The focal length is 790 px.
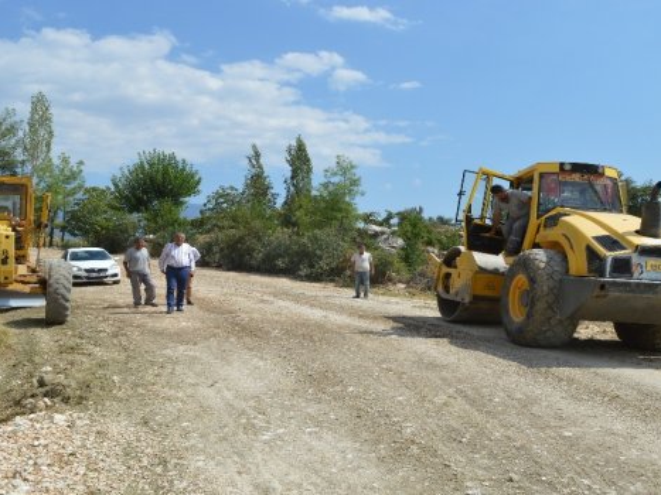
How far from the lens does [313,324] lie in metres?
13.2

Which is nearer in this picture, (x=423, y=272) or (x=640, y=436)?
(x=640, y=436)

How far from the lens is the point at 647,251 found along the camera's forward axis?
1004 cm

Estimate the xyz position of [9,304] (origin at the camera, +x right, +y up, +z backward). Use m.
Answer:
(-5.89, -1.05, -14.53)

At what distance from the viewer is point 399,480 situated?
226 inches

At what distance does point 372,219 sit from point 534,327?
120 feet

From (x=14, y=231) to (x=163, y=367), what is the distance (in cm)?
664

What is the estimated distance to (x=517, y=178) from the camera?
42.8ft

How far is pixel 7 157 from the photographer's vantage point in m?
53.2

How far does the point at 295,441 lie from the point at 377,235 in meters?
34.8

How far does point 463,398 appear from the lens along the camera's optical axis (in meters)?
7.82

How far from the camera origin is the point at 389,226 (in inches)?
1851

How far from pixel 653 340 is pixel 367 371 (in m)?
4.96

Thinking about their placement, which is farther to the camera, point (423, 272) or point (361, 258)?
point (423, 272)

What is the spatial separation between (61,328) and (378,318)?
5.48 meters

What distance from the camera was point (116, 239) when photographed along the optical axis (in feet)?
161

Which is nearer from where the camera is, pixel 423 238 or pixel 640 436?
pixel 640 436

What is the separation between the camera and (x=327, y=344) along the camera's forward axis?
10906 millimetres

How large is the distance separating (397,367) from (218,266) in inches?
1049

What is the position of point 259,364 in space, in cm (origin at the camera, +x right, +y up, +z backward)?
(-85, -141, -958)

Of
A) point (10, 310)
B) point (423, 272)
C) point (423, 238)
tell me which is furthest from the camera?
point (423, 238)

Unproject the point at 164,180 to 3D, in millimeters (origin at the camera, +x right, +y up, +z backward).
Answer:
(-11926, 4842, -57094)

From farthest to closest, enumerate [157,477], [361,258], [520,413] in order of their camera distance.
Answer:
[361,258], [520,413], [157,477]
